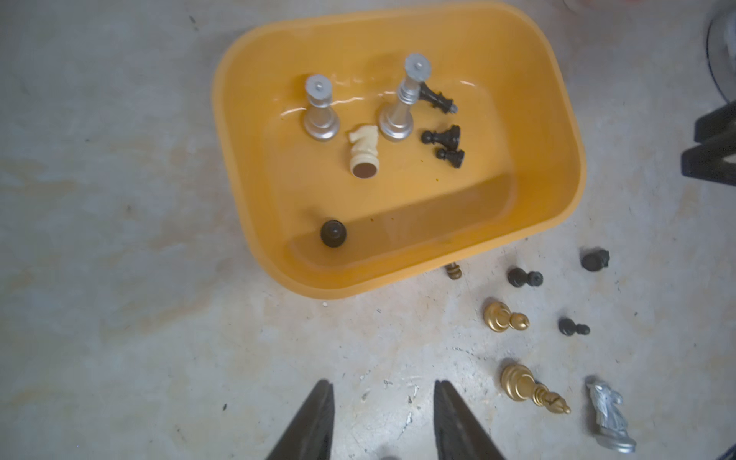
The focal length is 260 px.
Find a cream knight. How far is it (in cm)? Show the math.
Position in the image: (363, 152)
Edges: (364, 125), (364, 178)
Apparent size = 178 - 125 = 53 px
Actual size ≈ 4.2 cm
Depth = focal length · actual size / apparent size = 260 · 4.2 / 53 = 20.6 cm
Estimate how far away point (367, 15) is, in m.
0.169
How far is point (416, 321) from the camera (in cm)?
22.2
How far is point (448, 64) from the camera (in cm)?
22.4
